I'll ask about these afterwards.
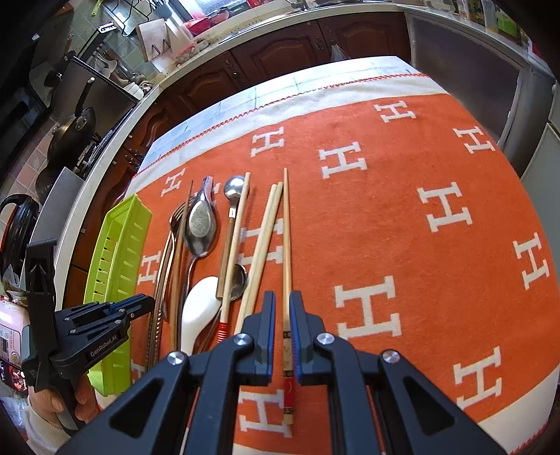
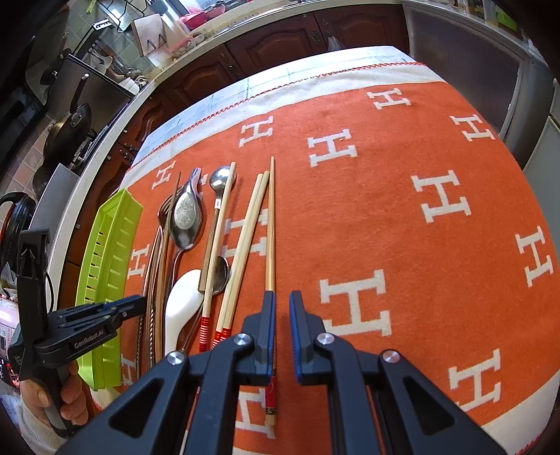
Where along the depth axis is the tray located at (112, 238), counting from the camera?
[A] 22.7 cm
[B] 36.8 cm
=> [A] 22.7 cm
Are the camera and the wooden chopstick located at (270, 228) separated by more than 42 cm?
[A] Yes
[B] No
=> [B] No
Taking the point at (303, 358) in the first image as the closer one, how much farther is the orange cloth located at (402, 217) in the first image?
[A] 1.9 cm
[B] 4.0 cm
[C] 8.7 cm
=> [C] 8.7 cm
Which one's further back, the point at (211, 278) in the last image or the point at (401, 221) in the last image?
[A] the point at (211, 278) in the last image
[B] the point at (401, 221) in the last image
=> [A] the point at (211, 278) in the last image
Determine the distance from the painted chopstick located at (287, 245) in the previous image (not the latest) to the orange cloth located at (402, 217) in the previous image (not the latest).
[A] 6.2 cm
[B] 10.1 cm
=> [B] 10.1 cm
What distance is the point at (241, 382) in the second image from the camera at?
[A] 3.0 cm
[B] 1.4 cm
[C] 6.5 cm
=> [C] 6.5 cm
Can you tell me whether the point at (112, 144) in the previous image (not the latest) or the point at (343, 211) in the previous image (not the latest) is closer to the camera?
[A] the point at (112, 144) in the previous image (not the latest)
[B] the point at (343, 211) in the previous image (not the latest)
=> [B] the point at (343, 211) in the previous image (not the latest)
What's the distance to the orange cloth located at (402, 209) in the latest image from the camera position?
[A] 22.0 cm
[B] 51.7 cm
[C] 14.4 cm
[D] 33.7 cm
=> [C] 14.4 cm
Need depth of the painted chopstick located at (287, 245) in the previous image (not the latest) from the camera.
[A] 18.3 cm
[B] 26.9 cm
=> [A] 18.3 cm
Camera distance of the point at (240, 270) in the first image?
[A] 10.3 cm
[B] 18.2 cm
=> [B] 18.2 cm
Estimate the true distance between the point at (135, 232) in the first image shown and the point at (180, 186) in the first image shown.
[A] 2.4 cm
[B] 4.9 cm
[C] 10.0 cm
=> [C] 10.0 cm
